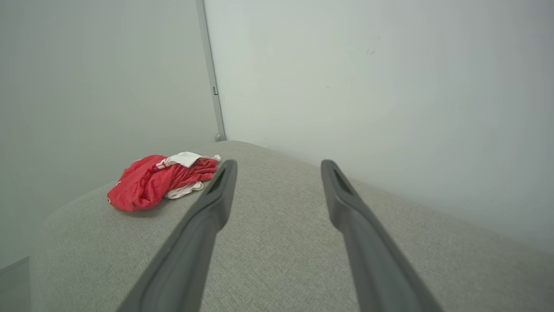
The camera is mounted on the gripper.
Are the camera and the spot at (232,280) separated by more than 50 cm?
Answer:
no
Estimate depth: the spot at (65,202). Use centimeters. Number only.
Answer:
67
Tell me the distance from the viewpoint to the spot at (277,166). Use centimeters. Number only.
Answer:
52
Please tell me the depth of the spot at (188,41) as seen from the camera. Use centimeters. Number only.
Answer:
81
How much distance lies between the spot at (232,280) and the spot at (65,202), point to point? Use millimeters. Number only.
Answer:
767
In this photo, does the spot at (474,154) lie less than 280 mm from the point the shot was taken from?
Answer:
no
